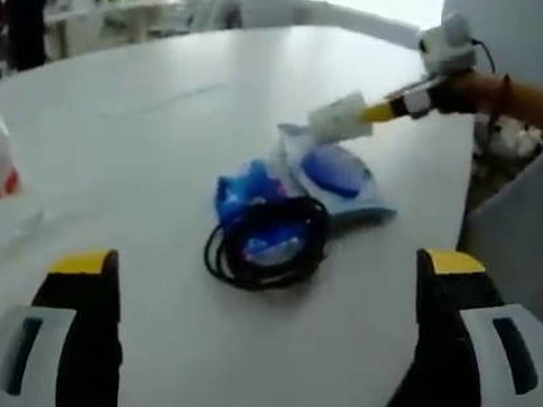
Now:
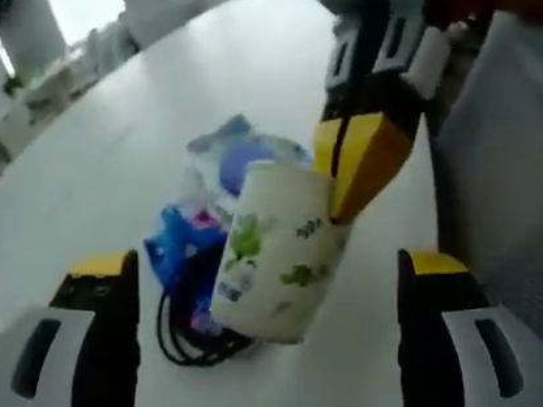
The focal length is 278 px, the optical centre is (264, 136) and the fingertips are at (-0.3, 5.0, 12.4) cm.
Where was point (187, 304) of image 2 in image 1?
[240, 239]
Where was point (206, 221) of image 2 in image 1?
[279, 185]
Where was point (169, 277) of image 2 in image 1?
[228, 215]
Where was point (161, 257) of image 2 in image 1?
[226, 198]
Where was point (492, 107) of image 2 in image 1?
[519, 202]
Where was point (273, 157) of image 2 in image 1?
[347, 168]
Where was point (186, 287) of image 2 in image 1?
[241, 228]
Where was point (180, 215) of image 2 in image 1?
[264, 170]
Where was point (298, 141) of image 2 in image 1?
[368, 166]
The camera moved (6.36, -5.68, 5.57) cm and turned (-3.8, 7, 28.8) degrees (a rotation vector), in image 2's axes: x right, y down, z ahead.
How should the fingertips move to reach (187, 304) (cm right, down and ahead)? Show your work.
Same point in image 1: (240, 239)
Lens distortion: too large to triangulate
Estimated depth ≈ 20.4 cm
Right of the camera ≈ -6.7 cm
Down from the camera ≈ 14.7 cm
Offset = (right, down, depth) - fingertips = (-6.7, 14.7, 20.4) - (-0.3, 5.0, 12.4) = (-6.4, 9.7, 8.0) cm
Between the fingers? no
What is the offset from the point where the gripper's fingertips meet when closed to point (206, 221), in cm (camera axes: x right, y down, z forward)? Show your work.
Same point in image 1: (279, 185)
Lens distortion: small
Without the rotation = (279, 185) rotated by (3.8, -7, -28.8) degrees = (263, 162)
Shift in y = 162 - 221 = -59 px
Pixels from centre = 162 - 136 = 26 px
Depth = (focal length * move down - pixels from centre * move ahead) / shift = (278 * (-5.68) - 26 * 5.57) / (-59) = (-1579.04 - 144.82) / (-59) = -1723.86 / (-59) = 29.2 cm
Right of the camera ≈ -6.4 cm
Down from the camera ≈ 9.3 cm
Offset = (right, down, depth) - fingertips = (-6.4, 9.3, 29.2) - (-0.3, 5.0, 12.4) = (-6.1, 4.3, 16.8) cm
Between the fingers? no
